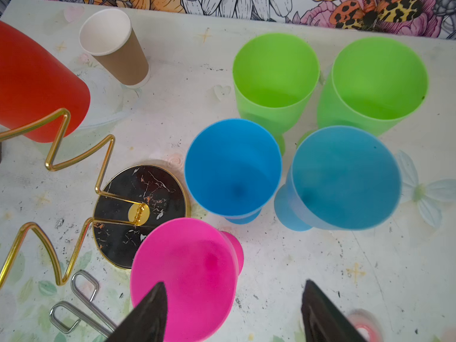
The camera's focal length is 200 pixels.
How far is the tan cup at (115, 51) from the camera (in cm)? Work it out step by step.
Real size ≈ 7.3 cm
Edges: (103, 66), (133, 31)
Size in the image = √((133 - 103)² + (66 - 31)²) = 46 px
Depth = focal length × real size / size in the image = 200 × 7.3 / 46 = 31.7 cm
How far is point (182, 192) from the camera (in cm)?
31.8
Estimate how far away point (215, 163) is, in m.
0.221
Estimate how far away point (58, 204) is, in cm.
35.4
